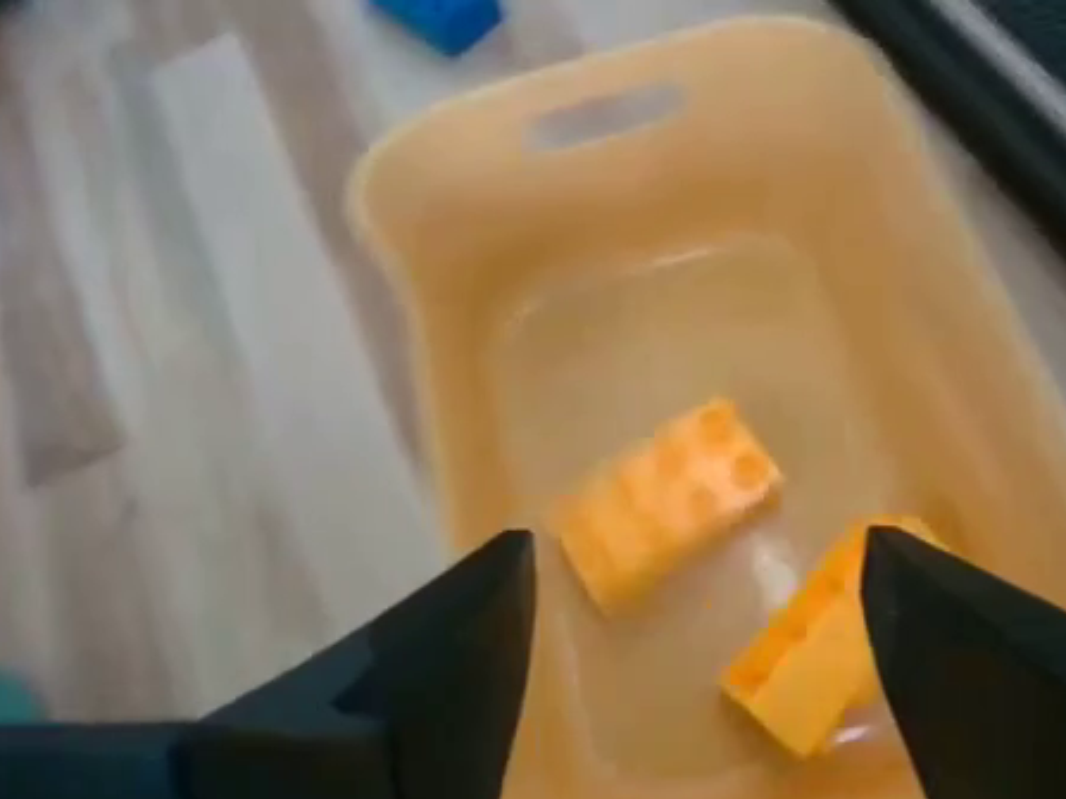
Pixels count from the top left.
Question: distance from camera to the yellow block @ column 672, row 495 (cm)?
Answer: 22.0 cm

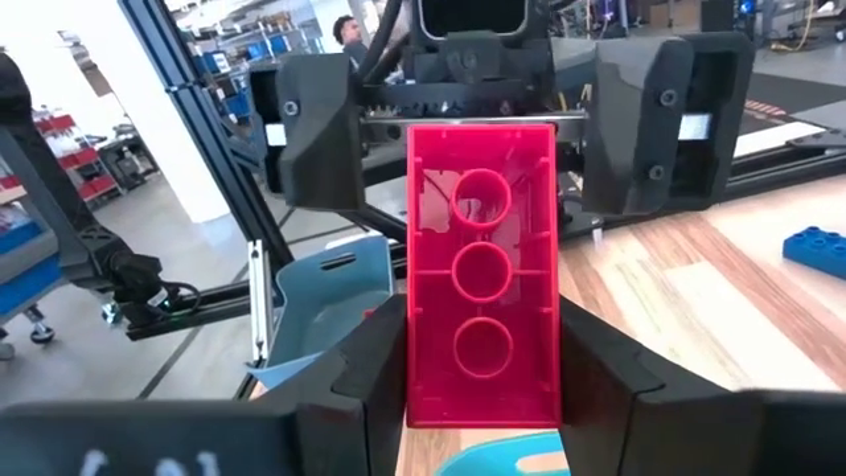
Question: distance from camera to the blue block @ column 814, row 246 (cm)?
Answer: 37.5 cm

